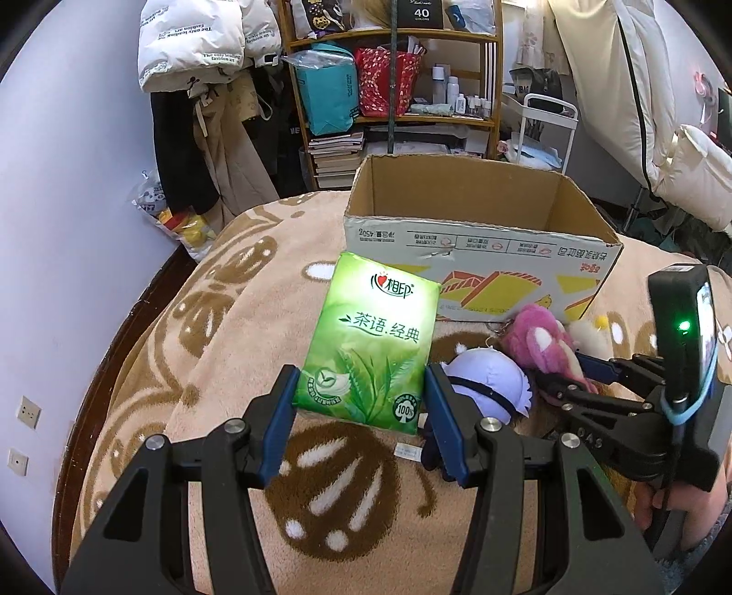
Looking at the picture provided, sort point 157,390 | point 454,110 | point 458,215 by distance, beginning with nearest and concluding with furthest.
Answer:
point 157,390 < point 458,215 < point 454,110

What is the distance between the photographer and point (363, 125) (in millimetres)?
865

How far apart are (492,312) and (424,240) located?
10.6cm

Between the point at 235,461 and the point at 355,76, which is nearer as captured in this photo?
the point at 235,461

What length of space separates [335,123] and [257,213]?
0.541 metres

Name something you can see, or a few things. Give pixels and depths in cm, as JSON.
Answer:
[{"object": "green tissue pack", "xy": [370, 343], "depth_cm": 11.1}, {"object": "box", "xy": [480, 247], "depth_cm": 19.1}, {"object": "blanket", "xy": [220, 330], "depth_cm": 28.1}]

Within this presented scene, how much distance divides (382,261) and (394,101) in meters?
0.745

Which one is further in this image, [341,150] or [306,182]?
[306,182]

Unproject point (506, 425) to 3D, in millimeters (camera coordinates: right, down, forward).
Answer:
(45, 40, 73)

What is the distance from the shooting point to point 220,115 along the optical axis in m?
0.690

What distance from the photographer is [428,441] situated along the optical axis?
0.188 meters

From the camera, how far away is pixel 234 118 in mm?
735

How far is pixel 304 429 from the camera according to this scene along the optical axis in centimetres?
20.7

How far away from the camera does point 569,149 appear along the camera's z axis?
611mm

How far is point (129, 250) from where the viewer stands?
0.786 meters

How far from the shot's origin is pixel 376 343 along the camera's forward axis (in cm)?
11.1

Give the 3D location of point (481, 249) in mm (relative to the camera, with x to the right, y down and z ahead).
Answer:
(87, -36, 192)

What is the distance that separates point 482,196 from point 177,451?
349 mm
